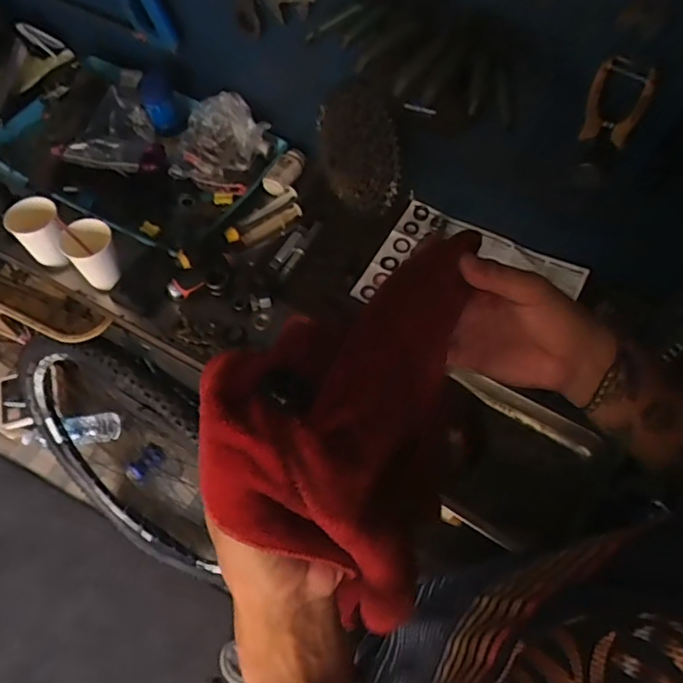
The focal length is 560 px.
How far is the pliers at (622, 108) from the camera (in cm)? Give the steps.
Edge pixels: (633, 60), (587, 176)
Actual size parallel to the image plane ≈ 14.0 cm
Size in the image = √((633 − 587)² + (176 − 60)²) = 125 px
Distance from the camera = focal length × actual size / size in the image = 560 × 14.0 / 125 = 62.7 cm
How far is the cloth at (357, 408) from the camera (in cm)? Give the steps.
Edge pixels: (439, 239), (378, 634)
Actual size parallel to the image plane ≈ 23.6 cm
Size in the image = √((439 − 378)² + (634 − 239)²) = 400 px
Distance from the camera = focal length × actual size / size in the image = 560 × 23.6 / 400 = 33.0 cm
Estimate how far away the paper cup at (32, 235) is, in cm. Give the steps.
Edge pixels: (33, 196), (49, 267)
Actual size parallel to the image plane ≈ 10.6 cm
Size in the image = √((49 − 33)² + (267 − 196)²) = 73 px
Distance from the camera = focal length × actual size / size in the image = 560 × 10.6 / 73 = 81.3 cm
